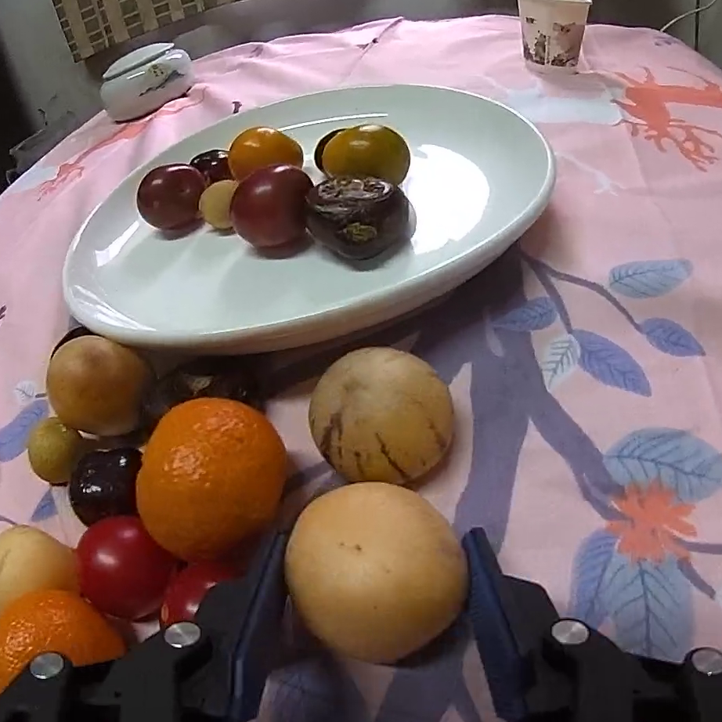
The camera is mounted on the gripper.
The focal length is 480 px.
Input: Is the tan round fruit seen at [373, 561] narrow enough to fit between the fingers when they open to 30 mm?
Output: No.
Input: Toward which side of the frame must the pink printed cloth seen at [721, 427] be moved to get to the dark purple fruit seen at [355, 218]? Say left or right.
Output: Left.
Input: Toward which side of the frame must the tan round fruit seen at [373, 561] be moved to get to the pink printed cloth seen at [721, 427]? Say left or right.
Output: Right.
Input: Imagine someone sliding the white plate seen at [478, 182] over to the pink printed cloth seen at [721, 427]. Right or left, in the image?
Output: Right.
